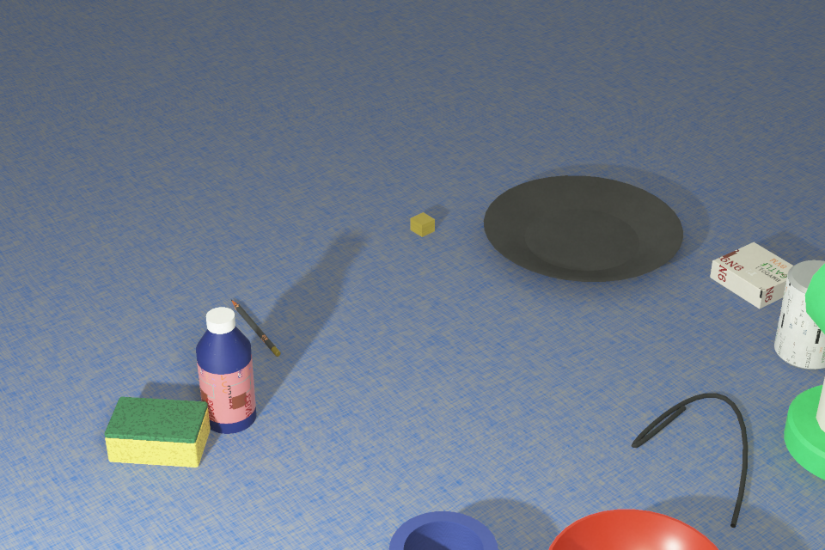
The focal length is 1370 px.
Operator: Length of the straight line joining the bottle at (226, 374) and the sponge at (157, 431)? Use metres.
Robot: 0.09 metres
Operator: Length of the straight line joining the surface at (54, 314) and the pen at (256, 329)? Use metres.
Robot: 0.26 metres
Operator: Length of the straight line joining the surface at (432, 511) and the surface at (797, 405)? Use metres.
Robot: 0.42 metres
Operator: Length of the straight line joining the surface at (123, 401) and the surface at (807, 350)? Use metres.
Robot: 0.77 metres
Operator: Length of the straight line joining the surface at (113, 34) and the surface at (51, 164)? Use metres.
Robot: 0.45 metres
